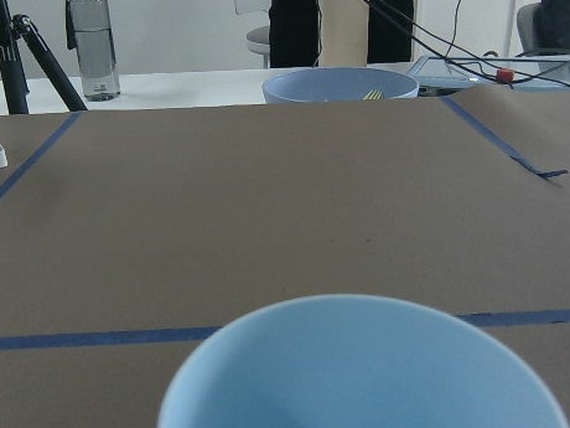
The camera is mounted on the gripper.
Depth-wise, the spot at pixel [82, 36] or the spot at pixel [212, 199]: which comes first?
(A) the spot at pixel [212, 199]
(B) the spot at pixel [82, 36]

A

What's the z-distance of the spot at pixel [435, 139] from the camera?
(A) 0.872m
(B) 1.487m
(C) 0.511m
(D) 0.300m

C

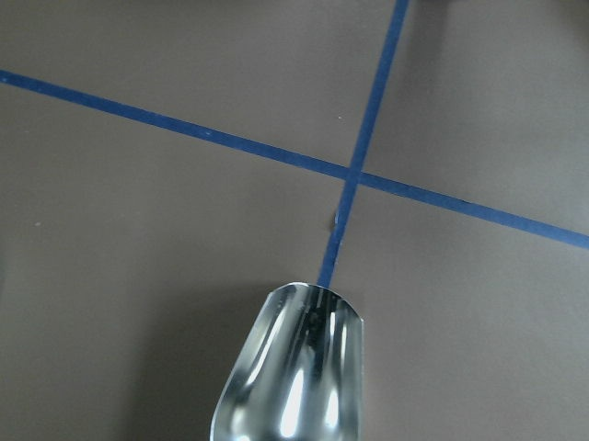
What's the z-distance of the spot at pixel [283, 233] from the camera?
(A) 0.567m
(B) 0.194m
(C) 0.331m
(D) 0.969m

C

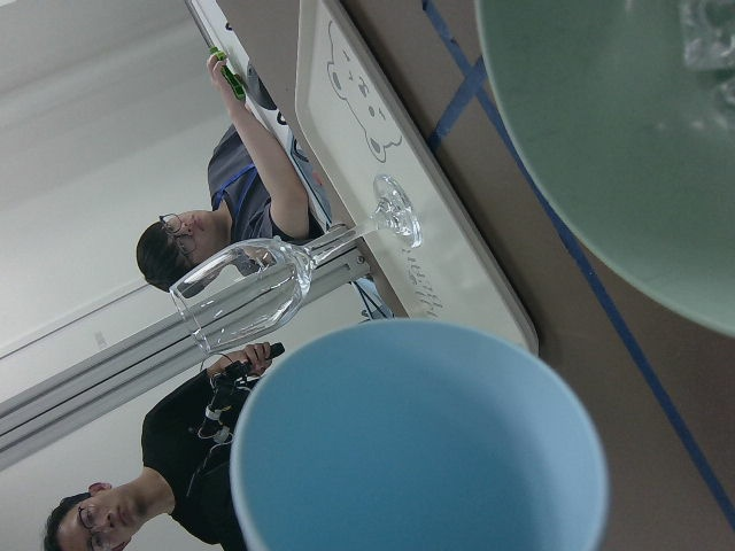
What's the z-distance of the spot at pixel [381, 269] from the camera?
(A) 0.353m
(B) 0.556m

B

